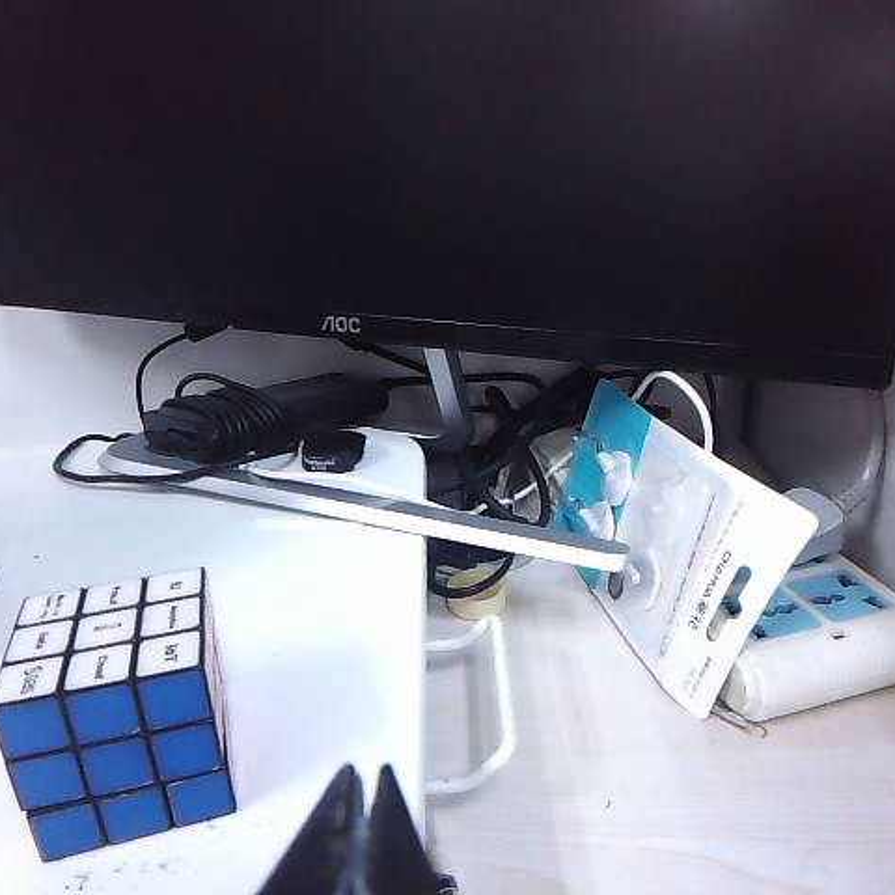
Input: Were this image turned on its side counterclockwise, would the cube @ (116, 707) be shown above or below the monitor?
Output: Below.
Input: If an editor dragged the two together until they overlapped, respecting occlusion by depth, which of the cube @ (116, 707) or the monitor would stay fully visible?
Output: The cube.
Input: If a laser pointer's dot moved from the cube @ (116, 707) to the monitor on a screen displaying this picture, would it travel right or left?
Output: Right.
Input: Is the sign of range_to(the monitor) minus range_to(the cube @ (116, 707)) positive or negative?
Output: Positive.
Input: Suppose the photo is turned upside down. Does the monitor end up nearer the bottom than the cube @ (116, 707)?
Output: Yes.
